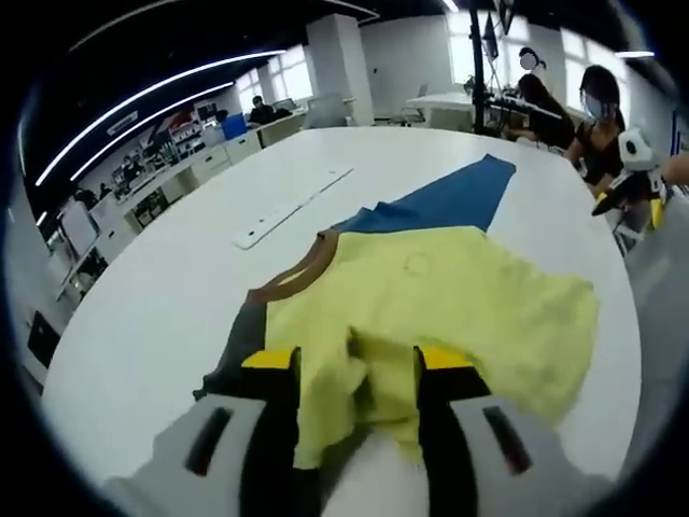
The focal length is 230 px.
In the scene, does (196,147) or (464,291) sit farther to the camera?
(196,147)

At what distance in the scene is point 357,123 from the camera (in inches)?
146.74

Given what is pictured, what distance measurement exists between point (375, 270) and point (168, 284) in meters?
0.35

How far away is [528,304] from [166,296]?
475 millimetres

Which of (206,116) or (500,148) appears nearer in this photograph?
(500,148)

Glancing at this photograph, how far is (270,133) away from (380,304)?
279.5 cm

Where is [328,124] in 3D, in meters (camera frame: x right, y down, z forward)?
(-0.315, -1.532, 2.401)

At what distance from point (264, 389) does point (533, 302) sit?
212mm

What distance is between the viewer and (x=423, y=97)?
1984mm

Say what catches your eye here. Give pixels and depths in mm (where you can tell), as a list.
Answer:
- long blue template (458,199): 319 mm
- thin white strip (291,207): 386 mm
- yellow garment (452,302): 185 mm
- brown collar (296,275): 244 mm
- white table (141,323)

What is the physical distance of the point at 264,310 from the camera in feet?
0.67

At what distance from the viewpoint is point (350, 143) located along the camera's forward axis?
2.136 feet

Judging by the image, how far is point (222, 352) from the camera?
0.629 ft

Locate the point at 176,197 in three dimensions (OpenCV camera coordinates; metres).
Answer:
(-3.458, -1.060, 3.278)

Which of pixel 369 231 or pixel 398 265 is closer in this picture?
pixel 398 265

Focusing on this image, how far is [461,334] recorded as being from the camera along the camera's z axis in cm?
15.9

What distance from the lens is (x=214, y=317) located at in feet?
0.75

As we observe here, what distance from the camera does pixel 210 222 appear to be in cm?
42.3
